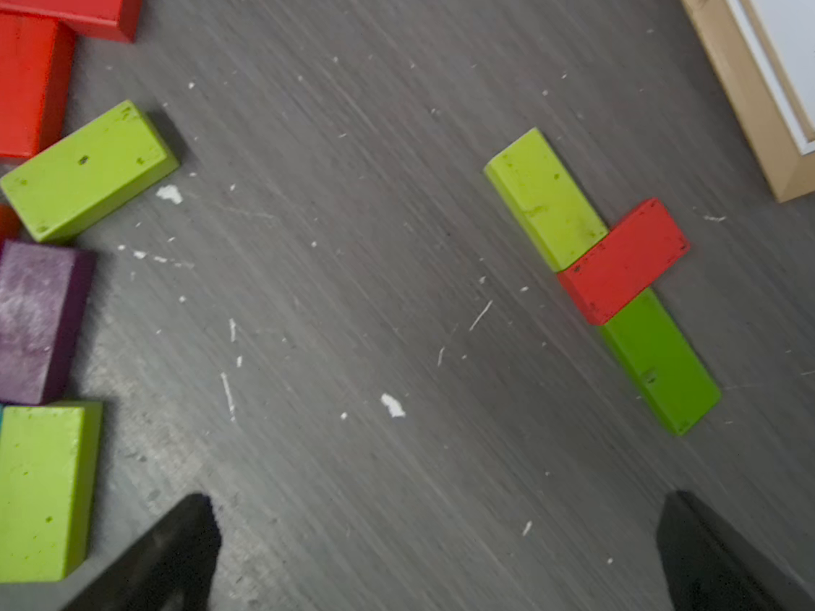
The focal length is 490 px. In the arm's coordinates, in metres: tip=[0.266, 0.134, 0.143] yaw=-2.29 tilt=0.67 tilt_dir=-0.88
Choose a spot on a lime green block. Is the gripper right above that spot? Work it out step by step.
Lime green block: at (46, 450)
Going straight down, the gripper lands at: (413, 417)
Offset right in the image ≈ -0.147 m
Offset up in the image ≈ -0.009 m
Image right, in the arm's axes = (cos(yaw), sin(yaw)) = (cos(-2.29), sin(-2.29)) = (-0.659, -0.752)
Image up, in the arm's axes = (-sin(yaw), cos(yaw)) = (0.752, -0.659)
Move = offset right · image right + offset up · image up = -0.147 · (-0.659, -0.752) + (-0.009) · (0.752, -0.659) = (0.090, 0.116) m
New position = tip + move = (0.266, 0.134) + (0.090, 0.116) = (0.356, 0.250) m
Length of the move = √(0.090² + 0.116²) = 0.147 m
Lined up (within 0.02 m)? 0.147 ≥ 0.02, so no
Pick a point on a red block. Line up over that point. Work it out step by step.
Red block: at (643, 245)
Going straight down, the gripper lands at: (413, 417)
Offset right in the image ≈ 0.108 m
Offset up in the image ≈ 0.075 m
Image right, in the arm's axes = (cos(yaw), sin(yaw)) = (cos(-2.29), sin(-2.29)) = (-0.659, -0.752)
Image up, in the arm's axes = (-sin(yaw), cos(yaw)) = (0.752, -0.659)
Move = offset right · image right + offset up · image up = 0.108 · (-0.659, -0.752) + 0.075 · (0.752, -0.659) = (-0.015, -0.131) m
New position = tip + move = (0.266, 0.134) + (-0.015, -0.131) = (0.251, 0.003) m
Length of the move = √((-0.015)² + (-0.131)²) = 0.132 m
Lined up already (within 0.02 m)? 0.132 ≥ 0.02, so no
